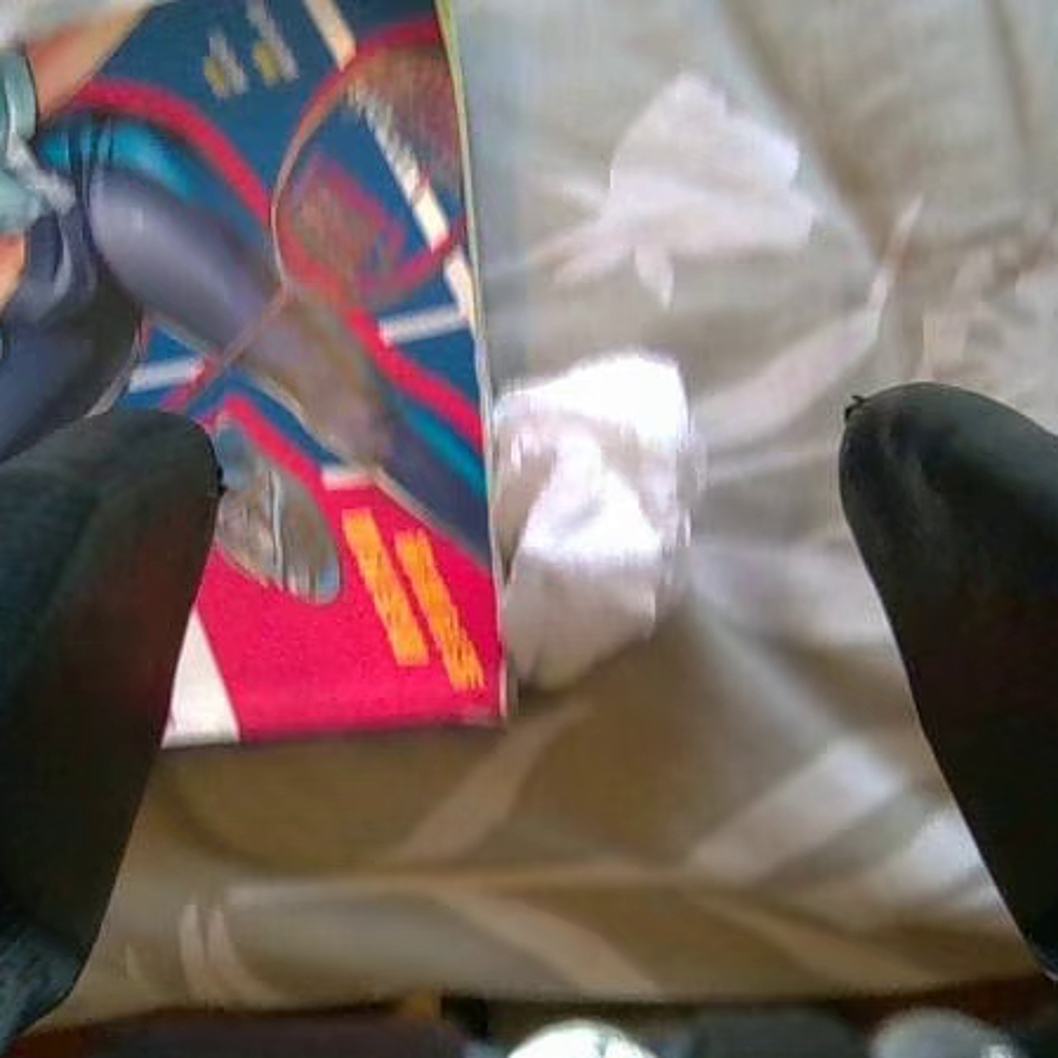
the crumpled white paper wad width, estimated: 32 mm.
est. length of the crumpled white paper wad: 52 mm.
